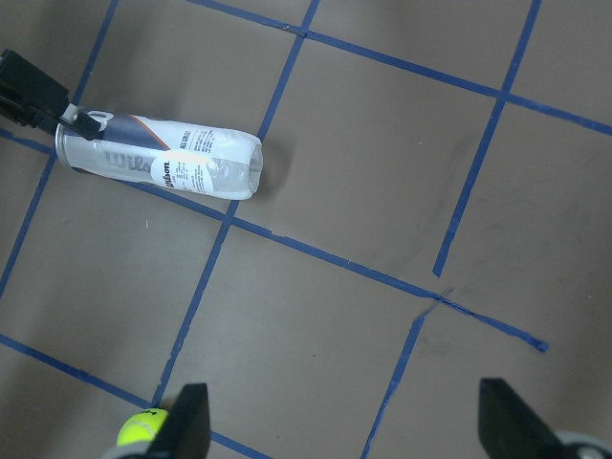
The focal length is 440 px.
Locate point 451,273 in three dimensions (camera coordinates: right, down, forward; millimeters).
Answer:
(160, 47, 491)

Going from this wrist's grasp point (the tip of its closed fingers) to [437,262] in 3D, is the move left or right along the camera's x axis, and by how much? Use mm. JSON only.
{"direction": "right", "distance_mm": 132}

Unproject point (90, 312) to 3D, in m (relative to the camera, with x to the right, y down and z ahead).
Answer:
(-0.262, 0.098, 0.536)

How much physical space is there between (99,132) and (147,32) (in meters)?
0.164

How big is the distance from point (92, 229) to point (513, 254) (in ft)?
1.617

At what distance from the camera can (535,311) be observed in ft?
1.568

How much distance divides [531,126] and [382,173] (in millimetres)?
170

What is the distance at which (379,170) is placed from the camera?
50.7 centimetres

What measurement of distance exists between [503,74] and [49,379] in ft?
2.108

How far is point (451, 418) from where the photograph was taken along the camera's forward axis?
1.578ft

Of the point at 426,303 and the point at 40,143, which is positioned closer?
the point at 426,303

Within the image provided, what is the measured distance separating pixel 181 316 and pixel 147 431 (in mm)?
126

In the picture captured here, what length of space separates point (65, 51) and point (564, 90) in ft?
1.970

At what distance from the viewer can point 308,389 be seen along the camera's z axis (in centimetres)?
50.0

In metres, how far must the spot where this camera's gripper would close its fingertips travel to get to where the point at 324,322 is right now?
0.346

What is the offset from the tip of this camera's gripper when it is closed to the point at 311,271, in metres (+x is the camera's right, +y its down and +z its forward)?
(-0.008, -0.012, 0.348)

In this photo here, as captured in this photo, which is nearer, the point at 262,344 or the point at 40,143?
the point at 262,344

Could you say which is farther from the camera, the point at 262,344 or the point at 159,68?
the point at 159,68

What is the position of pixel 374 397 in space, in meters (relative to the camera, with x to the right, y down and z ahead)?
(0.074, 0.184, 0.492)

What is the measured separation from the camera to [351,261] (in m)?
0.504

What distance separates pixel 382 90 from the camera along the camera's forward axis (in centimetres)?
51.2

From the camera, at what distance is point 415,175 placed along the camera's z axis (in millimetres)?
502

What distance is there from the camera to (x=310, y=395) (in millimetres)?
500

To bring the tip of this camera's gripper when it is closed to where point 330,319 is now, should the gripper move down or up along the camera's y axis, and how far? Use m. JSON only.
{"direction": "down", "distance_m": 0.043}

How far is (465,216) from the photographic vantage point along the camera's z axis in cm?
49.3
